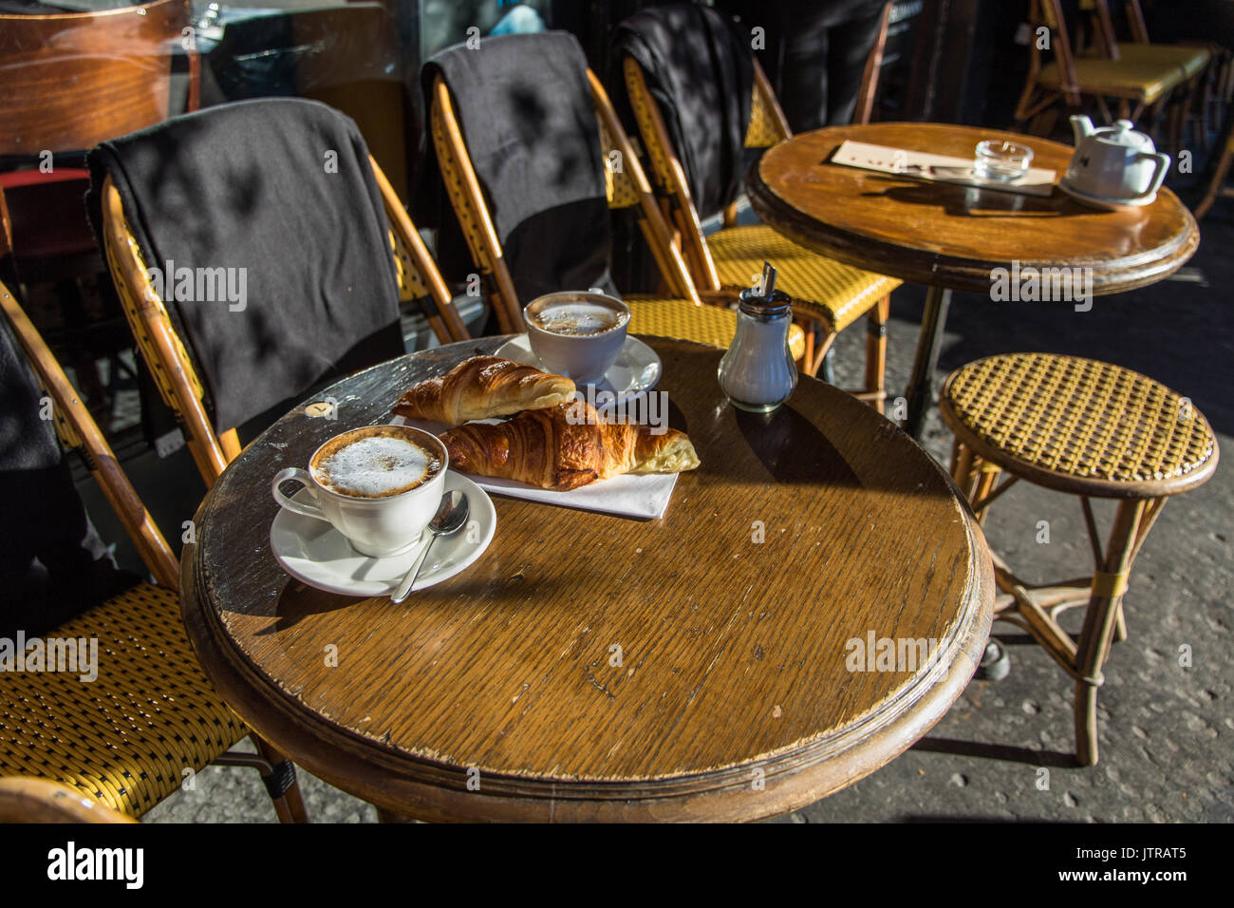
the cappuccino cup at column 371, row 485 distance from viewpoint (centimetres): 80.6
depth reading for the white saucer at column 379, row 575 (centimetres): 83.3
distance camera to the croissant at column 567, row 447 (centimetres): 92.5
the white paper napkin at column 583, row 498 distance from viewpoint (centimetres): 92.6
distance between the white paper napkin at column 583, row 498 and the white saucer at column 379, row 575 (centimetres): 17.1
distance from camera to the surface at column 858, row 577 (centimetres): 86.1
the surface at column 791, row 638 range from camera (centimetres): 81.1
